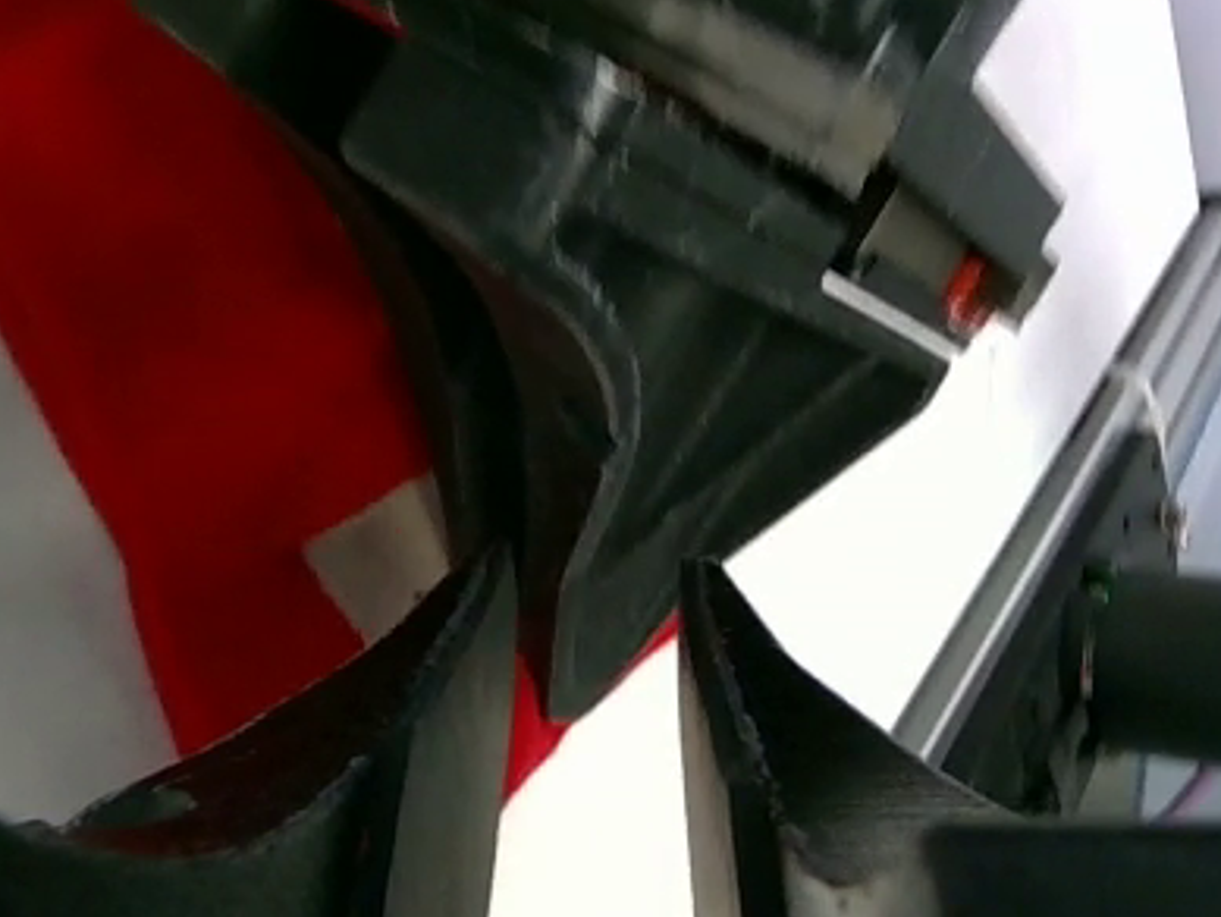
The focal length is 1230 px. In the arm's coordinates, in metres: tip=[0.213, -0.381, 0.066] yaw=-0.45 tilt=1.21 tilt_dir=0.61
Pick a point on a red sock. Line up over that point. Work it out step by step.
Red sock: pixel (149, 240)
Spot straight below the gripper: (547, 578)
Gap right in the picture ≈ -0.029 m
Gap up in the picture ≈ 0.044 m
Picture right, in the arm's axes = (cos(yaw), sin(yaw)) = (cos(-0.45), sin(-0.45)) = (0.900, -0.435)
Picture up, in the arm's axes = (-sin(yaw), cos(yaw)) = (0.435, 0.900)
Move = gap right × picture right + gap up × picture up = -0.029 × (0.900, -0.435) + 0.044 × (0.435, 0.900) = (-0.007, 0.052) m
Target = tip + move = (0.213, -0.381) + (-0.007, 0.052) = (0.206, -0.329) m
Distance to move = √((-0.007)² + 0.052²) = 0.052 m
Lined up before moving (within 0.02 m)? 0.052 ≥ 0.02, so no
